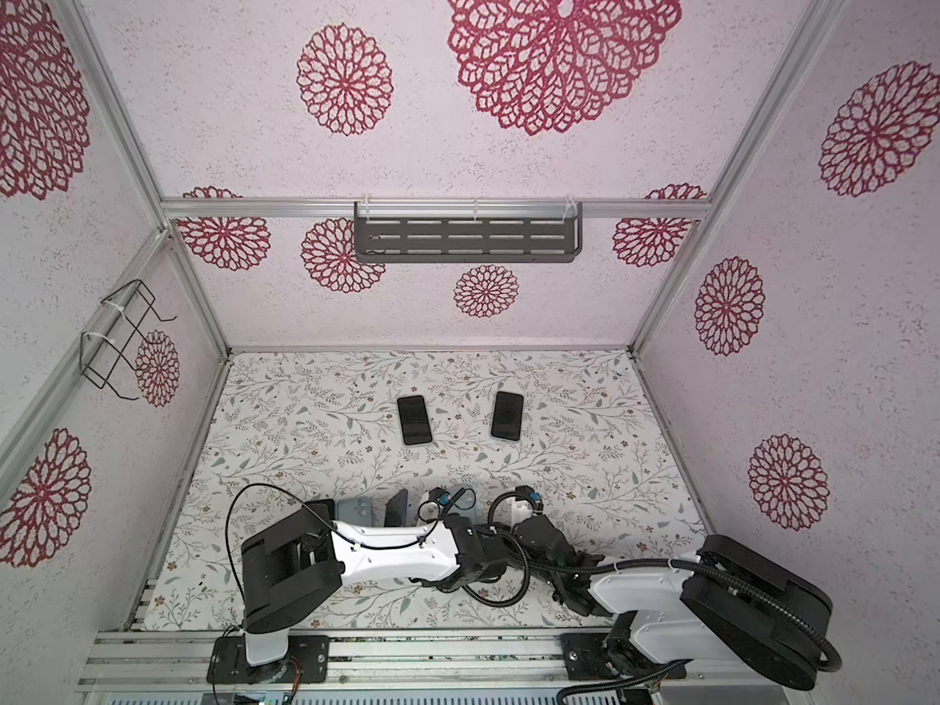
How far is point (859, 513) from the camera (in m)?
0.671
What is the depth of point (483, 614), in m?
0.811
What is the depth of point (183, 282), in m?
1.060
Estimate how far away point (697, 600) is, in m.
0.456
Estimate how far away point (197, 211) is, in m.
0.940
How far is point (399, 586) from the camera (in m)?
0.839
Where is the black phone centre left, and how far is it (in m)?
(415, 424), 1.069 m
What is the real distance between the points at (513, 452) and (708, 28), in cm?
84.5
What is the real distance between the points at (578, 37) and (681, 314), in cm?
66.8
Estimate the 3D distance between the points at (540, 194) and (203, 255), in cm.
78.8
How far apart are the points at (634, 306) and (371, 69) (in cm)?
86.3
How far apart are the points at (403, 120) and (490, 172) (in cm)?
20.5
